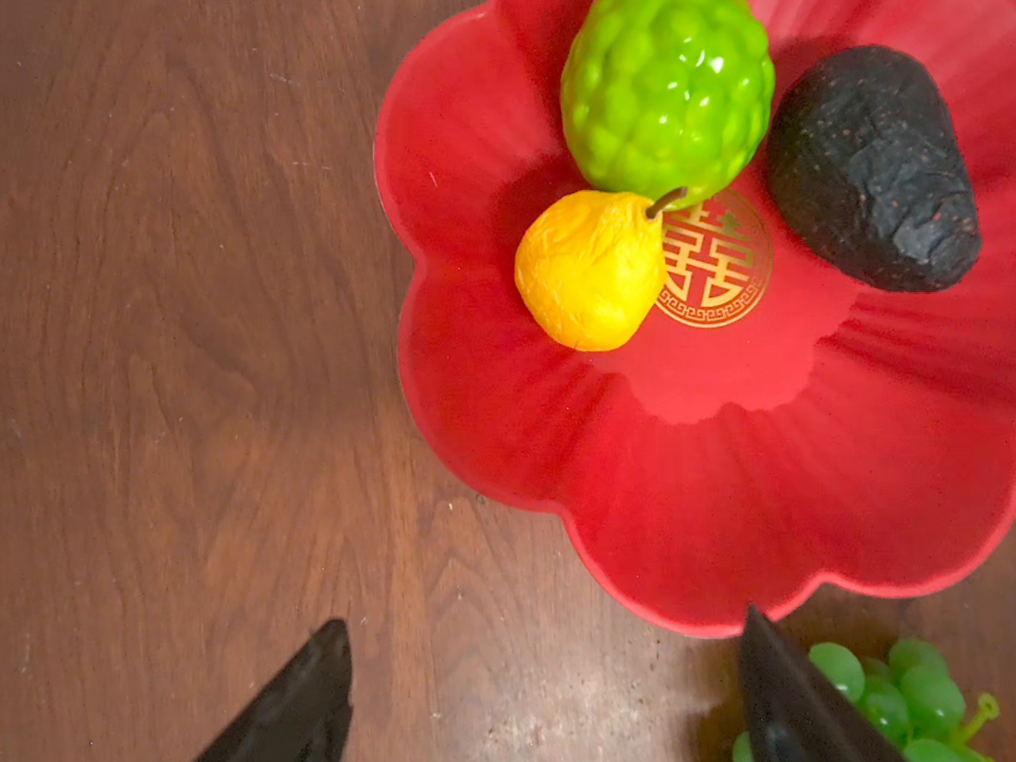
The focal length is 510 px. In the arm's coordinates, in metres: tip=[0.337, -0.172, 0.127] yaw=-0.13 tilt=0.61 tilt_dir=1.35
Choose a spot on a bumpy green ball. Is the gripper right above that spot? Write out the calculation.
Bumpy green ball: pixel (669, 66)
Where the gripper would land: (527, 518)
Error right in the image ≈ 0.042 m
Error up in the image ≈ 0.139 m
Image right, in the arm's axes = (cos(yaw), sin(yaw)) = (cos(-0.13), sin(-0.13)) = (0.992, -0.130)
Image up, in the arm's axes = (-sin(yaw), cos(yaw)) = (0.130, 0.992)
Move = error right × image right + error up × image up = 0.042 × (0.992, -0.130) + 0.139 × (0.130, 0.992) = (0.060, 0.132) m
New position = tip + move = (0.337, -0.172) + (0.060, 0.132) = (0.397, -0.040) m
Distance to move = √(0.060² + 0.132²) = 0.145 m
Lined up (within 0.02 m)? 0.145 ≥ 0.02, so no
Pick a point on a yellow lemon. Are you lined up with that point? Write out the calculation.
Yellow lemon: pixel (588, 259)
Where the gripper would land: (527, 518)
Error right in the image ≈ 0.018 m
Error up in the image ≈ 0.085 m
Image right, in the arm's axes = (cos(yaw), sin(yaw)) = (cos(-0.13), sin(-0.13)) = (0.992, -0.130)
Image up, in the arm's axes = (-sin(yaw), cos(yaw)) = (0.130, 0.992)
Move = error right × image right + error up × image up = 0.018 × (0.992, -0.130) + 0.085 × (0.130, 0.992) = (0.029, 0.082) m
New position = tip + move = (0.337, -0.172) + (0.029, 0.082) = (0.366, -0.090) m
Distance to move = √(0.029² + 0.082²) = 0.087 m
Lined up (within 0.02 m)? 0.087 ≥ 0.02, so no
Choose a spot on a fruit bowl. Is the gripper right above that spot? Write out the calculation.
Fruit bowl: pixel (790, 446)
Where the gripper would land: (527, 518)
Error right in the image ≈ 0.104 m
Error up in the image ≈ 0.027 m
Image right, in the arm's axes = (cos(yaw), sin(yaw)) = (cos(-0.13), sin(-0.13)) = (0.992, -0.130)
Image up, in the arm's axes = (-sin(yaw), cos(yaw)) = (0.130, 0.992)
Move = error right × image right + error up × image up = 0.104 × (0.992, -0.130) + 0.027 × (0.130, 0.992) = (0.107, 0.013) m
New position = tip + move = (0.337, -0.172) + (0.107, 0.013) = (0.444, -0.159) m
Distance to move = √(0.107² + 0.013²) = 0.108 m
Lined up (within 0.02 m)? 0.108 ≥ 0.02, so no
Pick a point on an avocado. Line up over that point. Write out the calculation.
Avocado: pixel (866, 164)
Where the gripper would land: (527, 518)
Error right in the image ≈ 0.115 m
Error up in the image ≈ 0.117 m
Image right, in the arm's axes = (cos(yaw), sin(yaw)) = (cos(-0.13), sin(-0.13)) = (0.992, -0.130)
Image up, in the arm's axes = (-sin(yaw), cos(yaw)) = (0.130, 0.992)
Move = error right × image right + error up × image up = 0.115 × (0.992, -0.130) + 0.117 × (0.130, 0.992) = (0.129, 0.101) m
New position = tip + move = (0.337, -0.172) + (0.129, 0.101) = (0.466, -0.071) m
Distance to move = √(0.129² + 0.101²) = 0.164 m
Lined up to begin with (within 0.02 m)? 0.164 ≥ 0.02, so no
